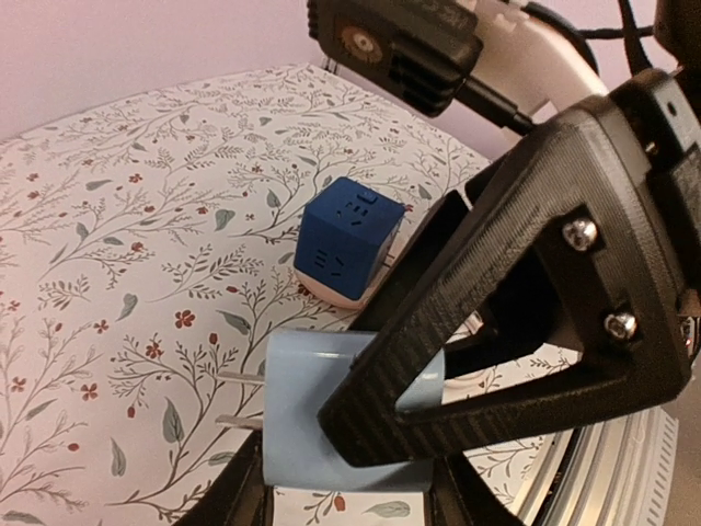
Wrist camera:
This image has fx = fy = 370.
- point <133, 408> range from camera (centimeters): 20.9
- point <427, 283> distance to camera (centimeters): 7.1
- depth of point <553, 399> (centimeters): 6.6
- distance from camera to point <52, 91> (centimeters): 38.8
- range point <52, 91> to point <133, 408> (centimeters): 47.8
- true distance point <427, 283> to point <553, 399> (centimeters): 3.7
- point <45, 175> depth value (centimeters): 33.6
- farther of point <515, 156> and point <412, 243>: point <412, 243>
